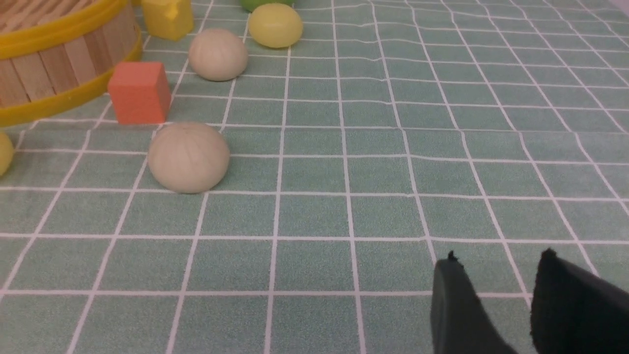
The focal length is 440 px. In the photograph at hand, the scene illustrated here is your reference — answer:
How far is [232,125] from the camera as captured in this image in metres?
0.356

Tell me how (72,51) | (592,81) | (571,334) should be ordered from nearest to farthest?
(571,334)
(72,51)
(592,81)

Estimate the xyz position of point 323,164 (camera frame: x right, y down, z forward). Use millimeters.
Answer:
(0, -15, 324)

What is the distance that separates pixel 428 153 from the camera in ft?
1.110

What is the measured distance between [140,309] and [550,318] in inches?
7.82

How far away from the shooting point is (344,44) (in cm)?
46.6

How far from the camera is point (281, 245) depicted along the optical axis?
10.55 inches

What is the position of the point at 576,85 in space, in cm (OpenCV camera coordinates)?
(24.0, -9.5, 42.6)

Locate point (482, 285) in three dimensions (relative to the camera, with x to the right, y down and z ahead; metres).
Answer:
(0.090, 0.057, 0.253)

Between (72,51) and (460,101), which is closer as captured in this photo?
(72,51)

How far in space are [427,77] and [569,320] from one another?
1.149 ft

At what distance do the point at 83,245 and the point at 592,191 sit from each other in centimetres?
33.5

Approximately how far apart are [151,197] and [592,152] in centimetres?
32.9

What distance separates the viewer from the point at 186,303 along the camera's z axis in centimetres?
23.7

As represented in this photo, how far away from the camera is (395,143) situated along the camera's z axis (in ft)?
1.130

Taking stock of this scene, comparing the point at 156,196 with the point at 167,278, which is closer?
the point at 167,278

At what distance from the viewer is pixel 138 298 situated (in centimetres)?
23.9

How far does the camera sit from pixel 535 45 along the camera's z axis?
1.584 ft

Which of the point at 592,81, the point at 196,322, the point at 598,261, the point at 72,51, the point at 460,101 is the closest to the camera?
the point at 196,322

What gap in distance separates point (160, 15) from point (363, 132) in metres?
0.244

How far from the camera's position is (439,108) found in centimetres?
38.5

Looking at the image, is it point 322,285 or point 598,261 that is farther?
point 598,261

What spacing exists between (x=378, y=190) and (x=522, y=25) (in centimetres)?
34.6
